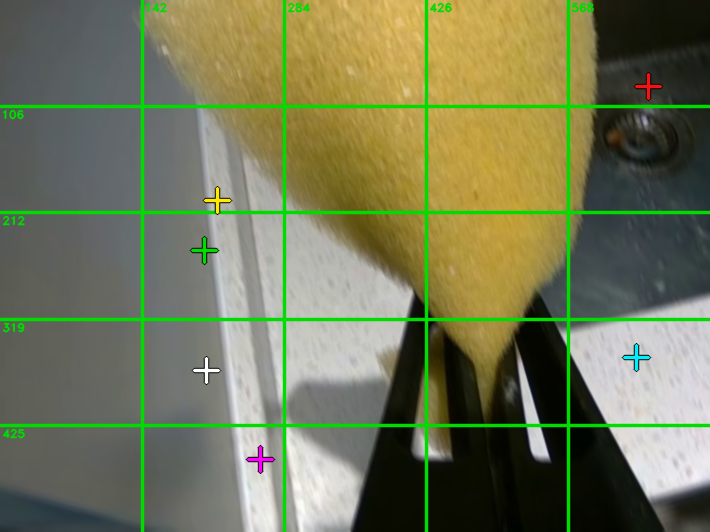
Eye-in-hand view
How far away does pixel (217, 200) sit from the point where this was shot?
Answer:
about 35.1 centimetres
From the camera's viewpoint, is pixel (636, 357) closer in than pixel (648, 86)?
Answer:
yes
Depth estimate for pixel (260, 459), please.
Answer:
about 29.0 centimetres
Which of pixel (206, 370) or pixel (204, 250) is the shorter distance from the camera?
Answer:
pixel (206, 370)
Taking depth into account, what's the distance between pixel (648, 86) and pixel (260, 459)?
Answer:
about 64.8 centimetres
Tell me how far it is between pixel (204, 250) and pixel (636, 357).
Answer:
about 23.9 centimetres
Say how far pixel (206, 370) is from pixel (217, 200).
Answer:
about 11.4 centimetres
